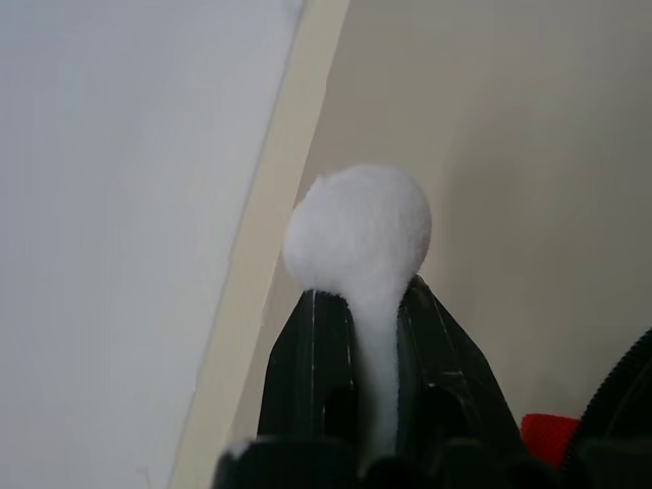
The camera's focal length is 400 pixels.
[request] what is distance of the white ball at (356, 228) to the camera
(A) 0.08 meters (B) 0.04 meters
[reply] A
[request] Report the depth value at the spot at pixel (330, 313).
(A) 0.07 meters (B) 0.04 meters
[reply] A
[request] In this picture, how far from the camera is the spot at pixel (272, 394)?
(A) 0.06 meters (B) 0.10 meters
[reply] A
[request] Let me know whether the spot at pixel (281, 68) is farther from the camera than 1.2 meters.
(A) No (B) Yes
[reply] A
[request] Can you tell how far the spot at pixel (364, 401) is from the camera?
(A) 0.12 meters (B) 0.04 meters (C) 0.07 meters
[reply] C
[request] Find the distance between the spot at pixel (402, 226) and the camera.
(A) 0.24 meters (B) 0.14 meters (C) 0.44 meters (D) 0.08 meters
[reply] D
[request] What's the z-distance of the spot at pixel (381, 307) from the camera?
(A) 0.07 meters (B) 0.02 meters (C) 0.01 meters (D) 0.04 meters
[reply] A
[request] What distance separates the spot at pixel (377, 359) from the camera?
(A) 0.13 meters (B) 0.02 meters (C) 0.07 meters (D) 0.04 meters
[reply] C
